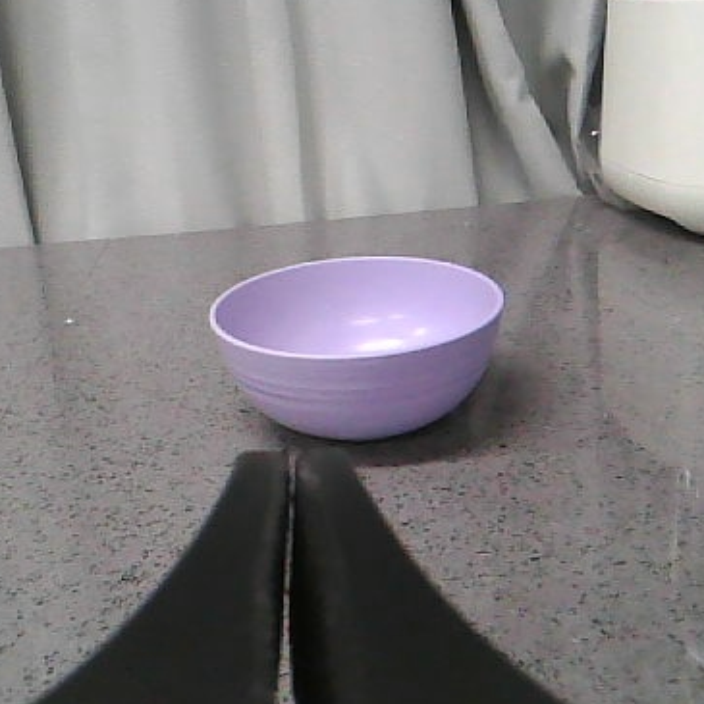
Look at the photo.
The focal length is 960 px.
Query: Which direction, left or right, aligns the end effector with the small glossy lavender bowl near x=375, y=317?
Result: right
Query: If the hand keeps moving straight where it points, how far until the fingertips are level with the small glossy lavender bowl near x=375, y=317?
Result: roughly 0.36 m
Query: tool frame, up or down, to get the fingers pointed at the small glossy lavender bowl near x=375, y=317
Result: down
